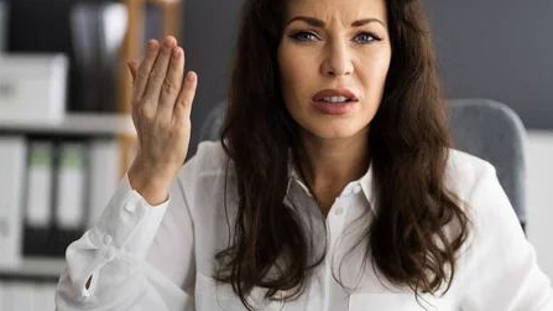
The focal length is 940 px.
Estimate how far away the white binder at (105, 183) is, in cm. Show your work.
Edges: (93, 141), (91, 226)
Physical size: about 23.8 cm
Size in pixels = sqrt((93 - 91)^2 + (226 - 141)^2) = 85 px
Depth = focal length * physical size / size in pixels = 940 * 23.8 / 85 = 263.2 cm
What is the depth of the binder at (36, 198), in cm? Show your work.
Edges: (40, 141), (36, 255)
Physical size: about 32.3 cm
Size in pixels = sqrt((40 - 36)^2 + (255 - 141)^2) = 114 px
Depth = focal length * physical size / size in pixels = 940 * 32.3 / 114 = 266.3 cm
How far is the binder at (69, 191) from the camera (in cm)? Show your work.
Edges: (66, 142), (62, 254)
Physical size: about 31.5 cm
Size in pixels = sqrt((66 - 62)^2 + (254 - 142)^2) = 112 px
Depth = focal length * physical size / size in pixels = 940 * 31.5 / 112 = 264.4 cm
